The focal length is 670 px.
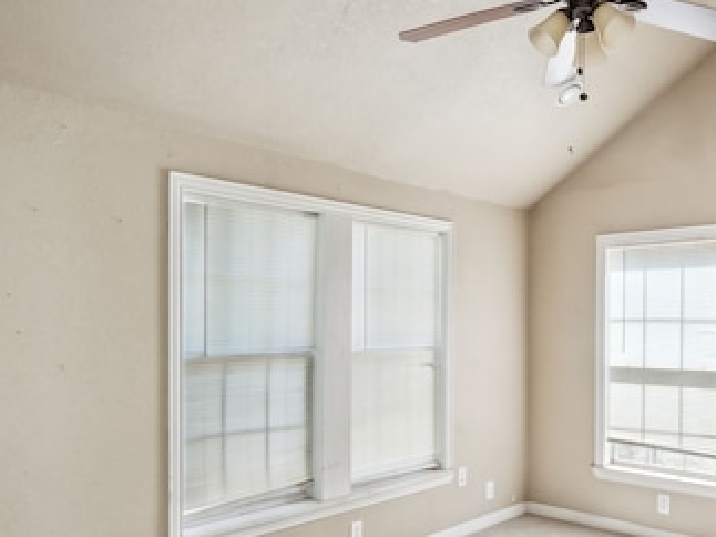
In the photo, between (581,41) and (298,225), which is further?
(298,225)

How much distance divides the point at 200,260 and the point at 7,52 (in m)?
1.06

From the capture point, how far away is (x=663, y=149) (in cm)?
413

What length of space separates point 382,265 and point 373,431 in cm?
99

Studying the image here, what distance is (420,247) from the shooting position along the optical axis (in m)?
4.25

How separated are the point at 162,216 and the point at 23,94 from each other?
657 mm

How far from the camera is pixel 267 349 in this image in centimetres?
344

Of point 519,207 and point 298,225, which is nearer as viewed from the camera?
point 298,225

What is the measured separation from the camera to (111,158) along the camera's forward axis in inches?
117

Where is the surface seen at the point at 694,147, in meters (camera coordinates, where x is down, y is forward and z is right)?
(-0.76, 3.98, 2.12)

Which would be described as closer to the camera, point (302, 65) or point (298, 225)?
point (302, 65)

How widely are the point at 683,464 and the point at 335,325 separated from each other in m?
2.41

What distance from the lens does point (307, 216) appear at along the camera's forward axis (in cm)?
363

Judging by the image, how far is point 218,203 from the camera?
129 inches

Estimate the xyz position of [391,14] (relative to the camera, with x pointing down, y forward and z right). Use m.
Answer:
(-1.05, 2.90, 0.16)

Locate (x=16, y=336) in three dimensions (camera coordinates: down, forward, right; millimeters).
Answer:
(263, 2680, -1241)

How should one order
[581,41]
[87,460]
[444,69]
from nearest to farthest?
[581,41]
[87,460]
[444,69]

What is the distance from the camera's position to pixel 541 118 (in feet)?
12.9

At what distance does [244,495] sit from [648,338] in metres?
2.71

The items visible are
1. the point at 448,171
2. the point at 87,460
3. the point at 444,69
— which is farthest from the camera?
the point at 448,171

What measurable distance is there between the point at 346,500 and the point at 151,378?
1306 mm

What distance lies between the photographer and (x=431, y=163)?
157 inches

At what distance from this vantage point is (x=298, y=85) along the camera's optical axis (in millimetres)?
3123
